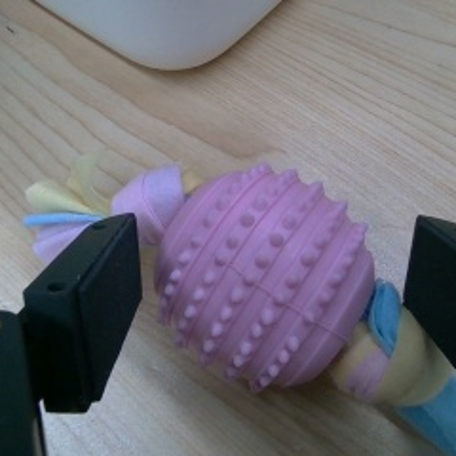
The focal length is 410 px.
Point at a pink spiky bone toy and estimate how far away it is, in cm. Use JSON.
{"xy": [268, 287], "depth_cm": 8.0}
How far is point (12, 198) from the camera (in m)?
0.156
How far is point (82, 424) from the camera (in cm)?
12.5
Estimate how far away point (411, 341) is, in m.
0.086
